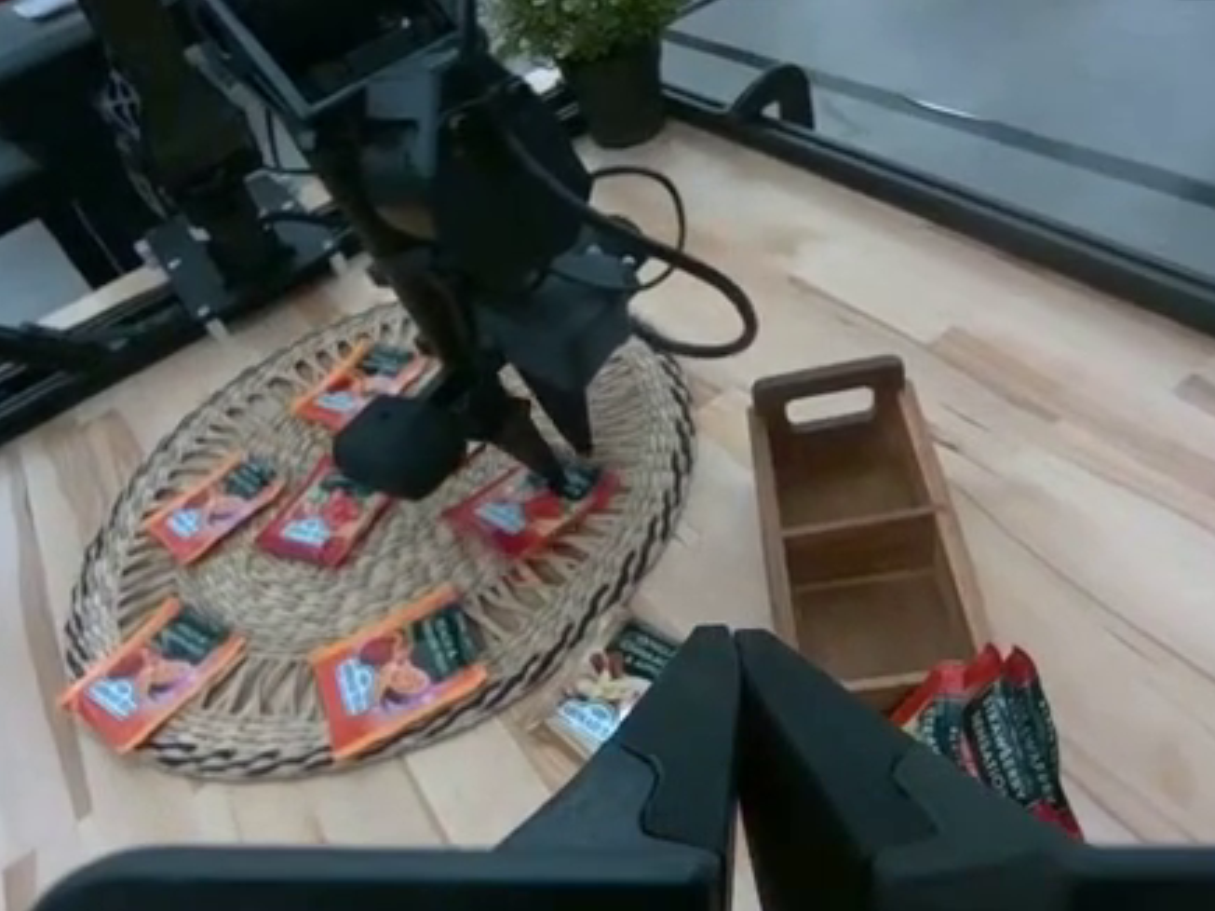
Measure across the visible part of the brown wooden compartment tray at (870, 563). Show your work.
Actual size ~ 7.7 cm
Opposite edges: (765, 556), (954, 516)
Apparent size = sqrt((954 - 765)**2 + (556 - 516)**2) = 193 px
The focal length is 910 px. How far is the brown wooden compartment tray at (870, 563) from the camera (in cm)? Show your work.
Distance = focal length * actual size / apparent size = 910 * 7.7 / 193 = 36.3 cm
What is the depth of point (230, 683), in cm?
44.7
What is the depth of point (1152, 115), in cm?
224.9
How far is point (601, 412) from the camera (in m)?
0.525
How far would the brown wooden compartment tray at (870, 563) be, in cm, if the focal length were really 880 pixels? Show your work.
Distance = focal length * actual size / apparent size = 880 * 7.7 / 193 = 35.1 cm
